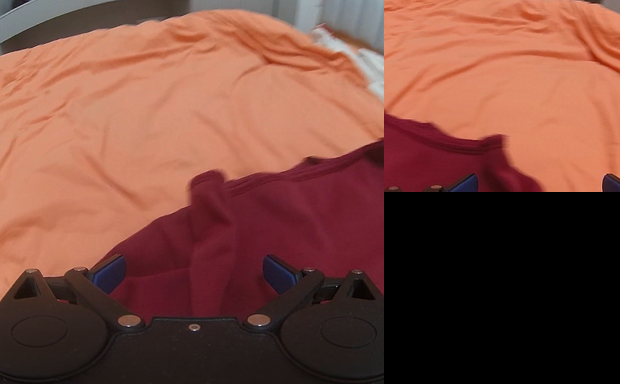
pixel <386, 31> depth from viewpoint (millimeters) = 633
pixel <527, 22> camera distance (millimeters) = 662
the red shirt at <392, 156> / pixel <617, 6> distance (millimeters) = 1669
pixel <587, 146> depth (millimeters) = 250
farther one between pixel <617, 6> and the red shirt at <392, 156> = pixel <617, 6>
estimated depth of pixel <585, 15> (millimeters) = 613
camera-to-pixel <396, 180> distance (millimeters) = 174
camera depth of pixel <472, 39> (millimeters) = 539
